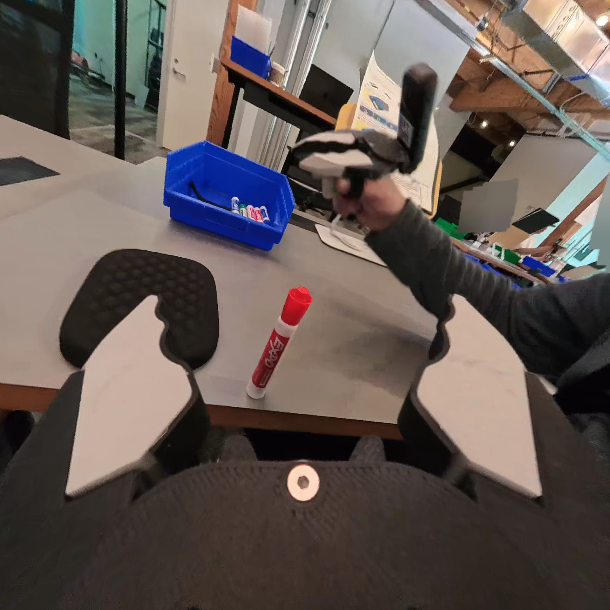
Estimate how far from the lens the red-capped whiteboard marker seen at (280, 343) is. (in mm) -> About 202 millimeters.
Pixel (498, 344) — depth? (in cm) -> Maybe 7.9 centimeters.
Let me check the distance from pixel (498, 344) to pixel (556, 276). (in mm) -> My estimate is 4168 millimeters.
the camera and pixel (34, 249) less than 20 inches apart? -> Yes
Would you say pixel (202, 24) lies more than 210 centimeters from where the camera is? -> Yes
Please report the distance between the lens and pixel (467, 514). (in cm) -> The camera is 4.1 centimeters from pixel (467, 514).
